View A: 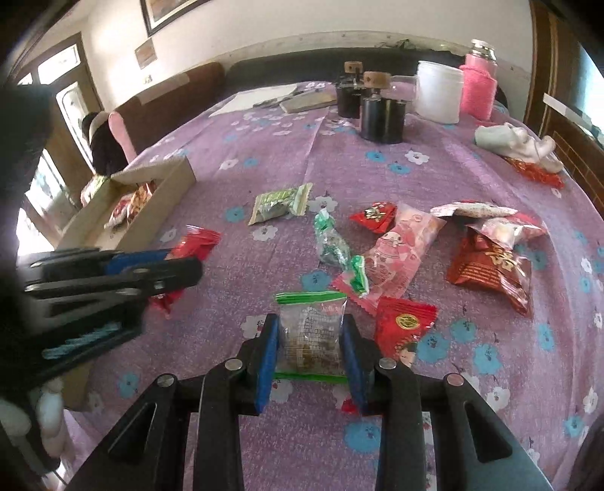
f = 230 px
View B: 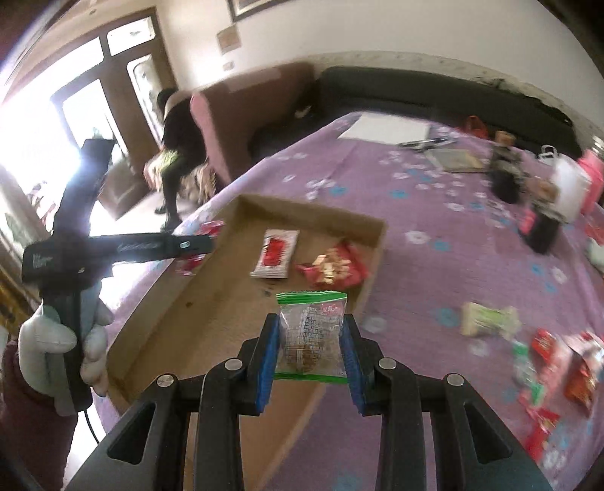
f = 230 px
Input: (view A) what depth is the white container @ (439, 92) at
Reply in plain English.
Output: The camera's distance to the white container @ (439, 92) comes out to 0.257 metres.
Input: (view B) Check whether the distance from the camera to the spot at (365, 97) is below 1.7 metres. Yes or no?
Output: Yes
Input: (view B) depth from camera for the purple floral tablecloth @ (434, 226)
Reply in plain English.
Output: By my estimate, the purple floral tablecloth @ (434, 226) is 0.259 metres from the camera.
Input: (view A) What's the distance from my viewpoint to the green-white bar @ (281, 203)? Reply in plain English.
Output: The z-distance from the camera to the green-white bar @ (281, 203) is 0.178 metres.
